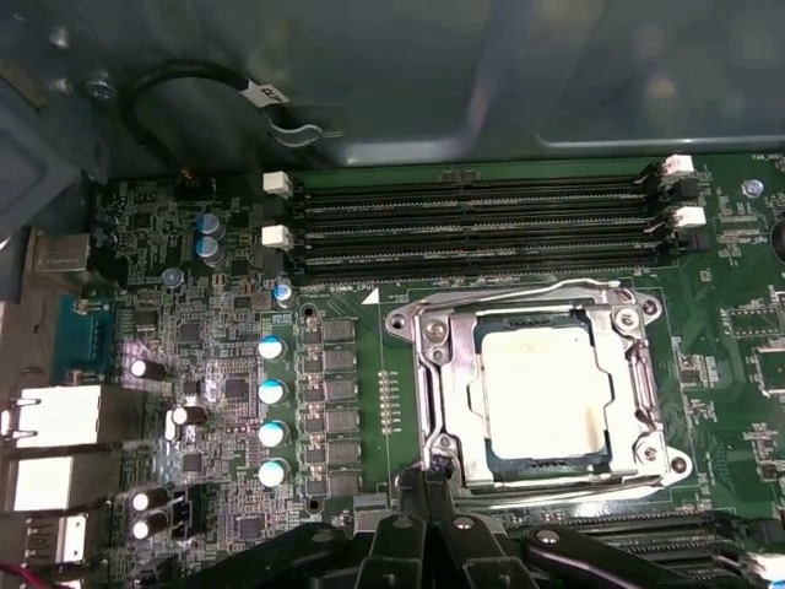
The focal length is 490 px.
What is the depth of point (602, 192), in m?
0.19
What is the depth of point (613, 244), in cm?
18.6
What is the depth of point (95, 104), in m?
0.14
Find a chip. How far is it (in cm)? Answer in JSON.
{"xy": [339, 330], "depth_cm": 16.9}
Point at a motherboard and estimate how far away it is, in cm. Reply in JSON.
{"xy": [285, 322], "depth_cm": 17.7}
